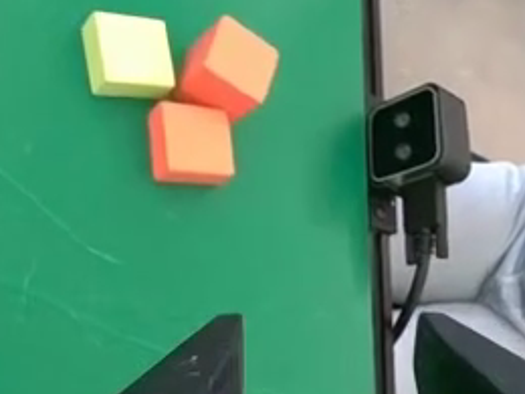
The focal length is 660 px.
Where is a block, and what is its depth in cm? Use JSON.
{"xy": [126, 41], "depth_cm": 25.0}
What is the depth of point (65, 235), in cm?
23.6
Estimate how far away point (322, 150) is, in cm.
32.4
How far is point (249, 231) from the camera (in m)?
0.286
